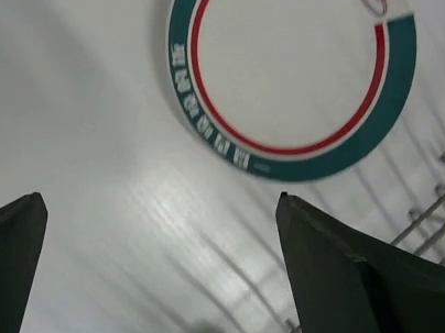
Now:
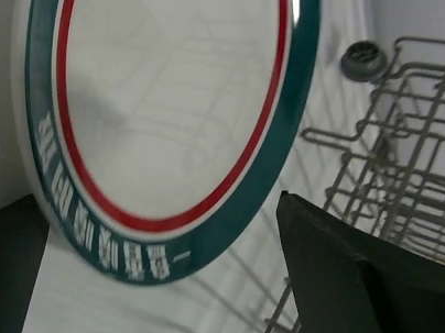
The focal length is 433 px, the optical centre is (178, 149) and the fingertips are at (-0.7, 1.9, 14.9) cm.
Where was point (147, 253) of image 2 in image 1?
[234, 149]
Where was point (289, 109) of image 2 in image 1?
[393, 107]
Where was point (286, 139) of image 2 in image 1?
[384, 127]
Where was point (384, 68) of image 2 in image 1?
out of view
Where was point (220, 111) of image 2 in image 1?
[318, 97]
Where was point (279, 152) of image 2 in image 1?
[375, 136]
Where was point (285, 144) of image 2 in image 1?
[382, 131]
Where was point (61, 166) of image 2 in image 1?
[185, 71]
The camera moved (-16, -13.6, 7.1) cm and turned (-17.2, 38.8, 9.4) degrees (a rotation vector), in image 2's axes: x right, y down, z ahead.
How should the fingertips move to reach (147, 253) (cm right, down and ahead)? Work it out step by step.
Same point in image 1: (234, 149)
Lens distortion: small
With the camera's turn undone = (234, 149) rotated by (17.2, -38.8, -9.4) degrees = (-108, 16)
Disparity in x = -108 − 147 = -255 px
Pixels from centre = -108 − 178 = -286 px
Depth = (focal length × move right − pixels from centre × move ahead) / disparity = (433 × (-16) − (-286) × 7.1) / (-255) = (-6928 − (-2030.6)) / (-255) = -4897.4 / (-255) = 19.2 cm
Right of the camera = (x − centre x) × depth / focal length = (147 − 178) × 19.2 / 433 = -1.4 cm
Down from the camera = (y − centre y) × depth / focal length = (253 − 149) × 19.2 / 433 = 4.6 cm
From the fingertips = (right, down, depth) − fingertips = (-1.4, 4.6, 19.2) − (-0.7, 1.9, 14.9) = (-0.7, 2.7, 4.3) cm
Between the fingers? no
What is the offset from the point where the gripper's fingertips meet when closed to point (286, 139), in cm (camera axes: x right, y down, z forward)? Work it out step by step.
Same point in image 1: (384, 127)
Lens distortion: small
With the camera's turn undone = (384, 127) rotated by (17.2, -38.8, -9.4) degrees = (60, -17)
Disparity in x = 60 − 286 = -226 px
Pixels from centre = 60 − 178 = -118 px
Depth = (focal length × move right − pixels from centre × move ahead) / disparity = (433 × (-16) − (-118) × 7.1) / (-226) = (-6928 − (-837.8)) / (-226) = -6090.2 / (-226) = 26.9 cm
Right of the camera = (x − centre x) × depth / focal length = (286 − 178) × 26.9 / 433 = 6.7 cm
Down from the camera = (y − centre y) × depth / focal length = (139 − 149) × 26.9 / 433 = -0.6 cm
From the fingertips = (right, down, depth) − fingertips = (6.7, -0.6, 26.9) − (-0.7, 1.9, 14.9) = (7.4, -2.5, 12.0) cm
Between the fingers? no
